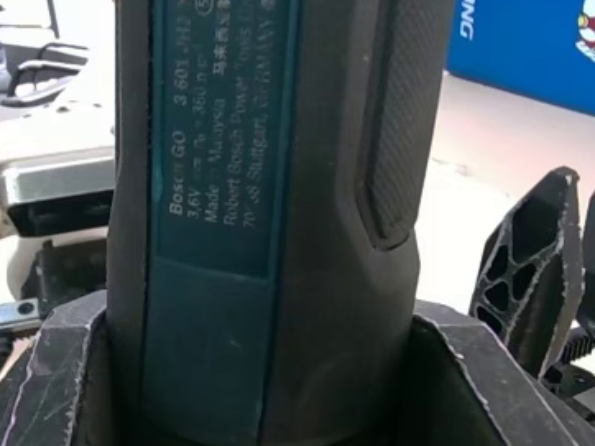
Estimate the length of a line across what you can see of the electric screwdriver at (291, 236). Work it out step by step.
Actual span ≈ 3.2 cm
Edges: (110, 232), (413, 239)
Apparent span = √((413 − 110)² + (239 − 232)²) = 303 px
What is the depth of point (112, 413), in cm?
8.0
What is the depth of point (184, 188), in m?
0.064
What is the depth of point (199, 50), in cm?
6.0
